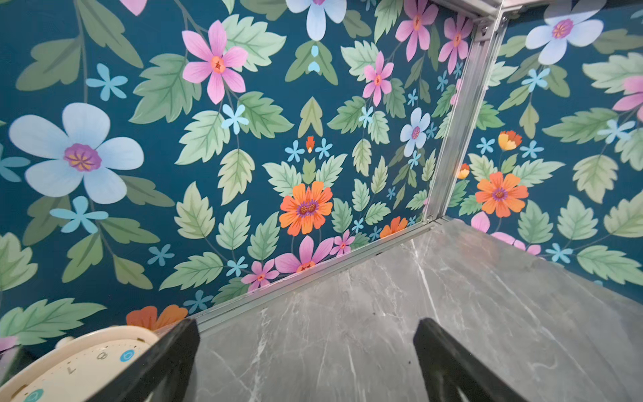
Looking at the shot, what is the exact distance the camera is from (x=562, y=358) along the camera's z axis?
0.249 m

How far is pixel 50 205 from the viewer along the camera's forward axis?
0.683 ft

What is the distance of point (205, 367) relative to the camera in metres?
0.083

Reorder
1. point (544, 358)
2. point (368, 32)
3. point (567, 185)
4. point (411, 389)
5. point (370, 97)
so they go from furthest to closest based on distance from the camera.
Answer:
point (567, 185) → point (370, 97) → point (368, 32) → point (544, 358) → point (411, 389)

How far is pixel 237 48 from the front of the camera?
0.802 ft

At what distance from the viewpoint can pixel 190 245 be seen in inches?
11.54

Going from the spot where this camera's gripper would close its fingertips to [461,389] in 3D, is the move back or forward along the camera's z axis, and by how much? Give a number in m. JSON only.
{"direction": "back", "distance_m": 0.025}

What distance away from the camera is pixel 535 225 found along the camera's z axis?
0.433m

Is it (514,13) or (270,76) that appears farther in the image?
(514,13)

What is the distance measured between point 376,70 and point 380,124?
3.24 inches

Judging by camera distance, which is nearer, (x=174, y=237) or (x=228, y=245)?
(x=174, y=237)

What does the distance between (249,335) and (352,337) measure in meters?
0.118

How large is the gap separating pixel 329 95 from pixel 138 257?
31.3 centimetres

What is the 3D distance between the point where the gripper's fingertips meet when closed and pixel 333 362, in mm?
176

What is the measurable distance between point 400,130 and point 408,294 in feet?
0.919

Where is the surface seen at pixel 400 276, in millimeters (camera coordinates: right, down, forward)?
(143, 106, 349)

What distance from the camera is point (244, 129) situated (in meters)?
0.278

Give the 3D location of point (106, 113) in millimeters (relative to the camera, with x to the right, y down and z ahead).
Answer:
(-187, -78, 208)

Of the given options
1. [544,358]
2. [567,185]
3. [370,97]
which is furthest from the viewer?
[567,185]

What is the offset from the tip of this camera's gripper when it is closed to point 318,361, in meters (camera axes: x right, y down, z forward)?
(0.011, 0.103, 0.140)

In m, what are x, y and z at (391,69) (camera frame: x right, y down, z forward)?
(0.136, -0.204, 0.366)

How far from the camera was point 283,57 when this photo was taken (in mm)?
272

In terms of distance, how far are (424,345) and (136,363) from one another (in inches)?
3.84

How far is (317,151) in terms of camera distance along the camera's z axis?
0.348 m

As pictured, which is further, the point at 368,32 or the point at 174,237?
the point at 368,32

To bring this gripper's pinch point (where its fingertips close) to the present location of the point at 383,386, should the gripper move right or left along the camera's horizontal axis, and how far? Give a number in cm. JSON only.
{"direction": "right", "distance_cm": 7.3}

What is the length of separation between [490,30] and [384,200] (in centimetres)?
34.3
